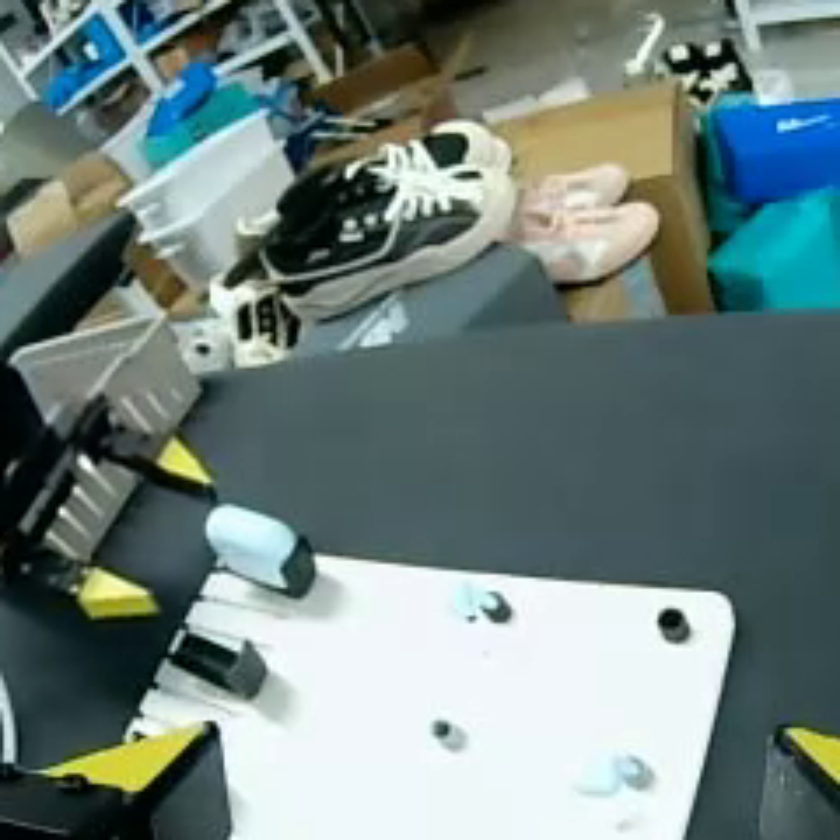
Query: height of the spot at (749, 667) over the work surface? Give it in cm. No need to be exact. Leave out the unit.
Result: 0
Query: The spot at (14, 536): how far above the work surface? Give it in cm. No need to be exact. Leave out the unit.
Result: 11
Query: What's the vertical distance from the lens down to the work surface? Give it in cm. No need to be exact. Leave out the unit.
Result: 27
